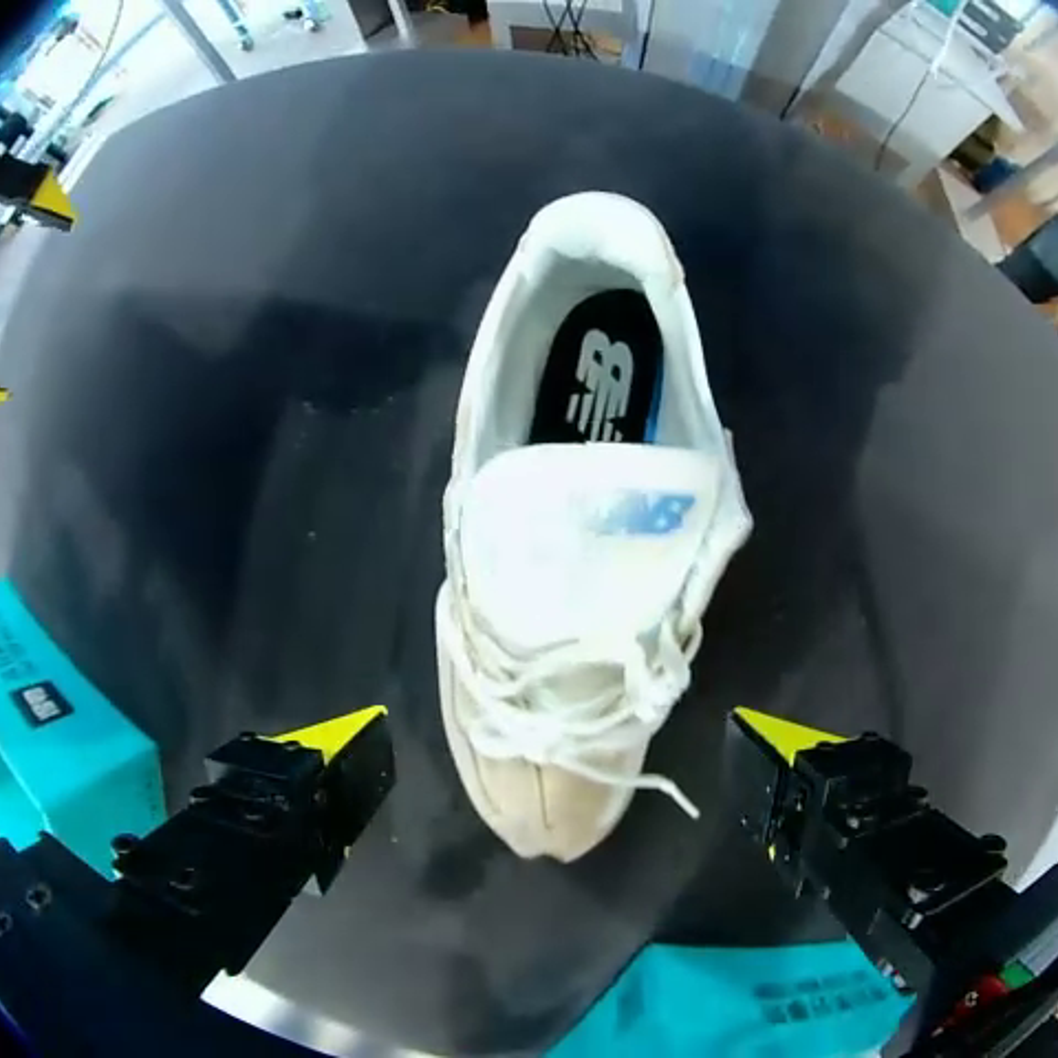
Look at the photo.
Q: If a sonar at the camera pinged, whose echo would come back first, the white shoe tongue at [580, 534] or the black insole at [600, 375]?
A: the white shoe tongue
Q: A list sorted from nearest to farthest from the camera puts the white shoe tongue at [580, 534] before the black insole at [600, 375]. Is that order wrong or correct?
A: correct
